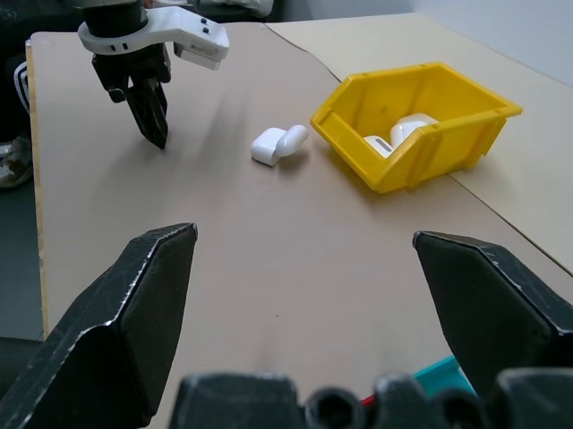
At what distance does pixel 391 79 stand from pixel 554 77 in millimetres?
409

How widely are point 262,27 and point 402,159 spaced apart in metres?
0.514

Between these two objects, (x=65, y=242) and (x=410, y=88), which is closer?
(x=65, y=242)

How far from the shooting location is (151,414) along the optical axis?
0.066 meters

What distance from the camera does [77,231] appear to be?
28.4 centimetres

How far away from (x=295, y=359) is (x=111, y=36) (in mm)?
278

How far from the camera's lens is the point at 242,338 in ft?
0.752

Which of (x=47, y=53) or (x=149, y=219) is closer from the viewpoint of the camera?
(x=149, y=219)

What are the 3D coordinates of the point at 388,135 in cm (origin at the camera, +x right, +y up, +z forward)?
(12.6, 9.2, 41.8)

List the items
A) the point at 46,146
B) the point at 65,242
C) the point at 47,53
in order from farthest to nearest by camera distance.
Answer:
the point at 47,53 → the point at 46,146 → the point at 65,242

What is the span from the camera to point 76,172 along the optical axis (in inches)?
13.13

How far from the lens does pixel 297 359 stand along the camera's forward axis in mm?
223

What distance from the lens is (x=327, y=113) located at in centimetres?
36.3

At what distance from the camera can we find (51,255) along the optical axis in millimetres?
265

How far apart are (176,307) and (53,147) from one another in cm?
35.7

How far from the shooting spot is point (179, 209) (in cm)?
31.0

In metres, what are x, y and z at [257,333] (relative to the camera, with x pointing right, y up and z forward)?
(-0.016, -0.080, 0.232)

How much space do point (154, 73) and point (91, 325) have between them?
1.019ft

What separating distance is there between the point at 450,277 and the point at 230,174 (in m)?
0.285

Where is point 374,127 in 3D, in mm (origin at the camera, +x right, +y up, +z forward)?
(108, 99, 409)

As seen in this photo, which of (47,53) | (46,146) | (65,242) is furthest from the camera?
(47,53)

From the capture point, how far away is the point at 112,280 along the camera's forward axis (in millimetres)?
64

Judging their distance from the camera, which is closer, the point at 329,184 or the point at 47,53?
the point at 329,184
